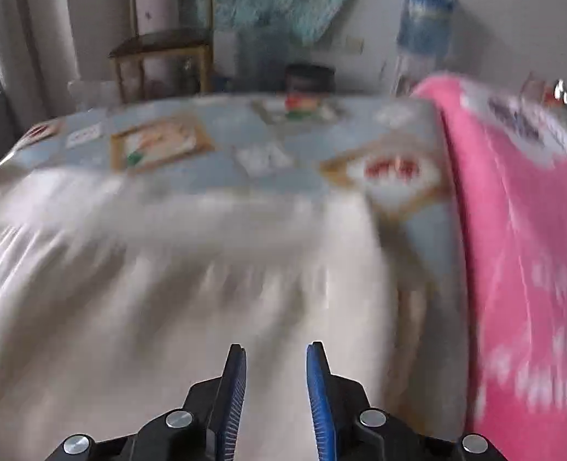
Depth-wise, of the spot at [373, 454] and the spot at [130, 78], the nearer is the spot at [373, 454].
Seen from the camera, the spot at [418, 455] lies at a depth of 58 mm.
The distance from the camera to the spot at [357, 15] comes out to 1445 mm.
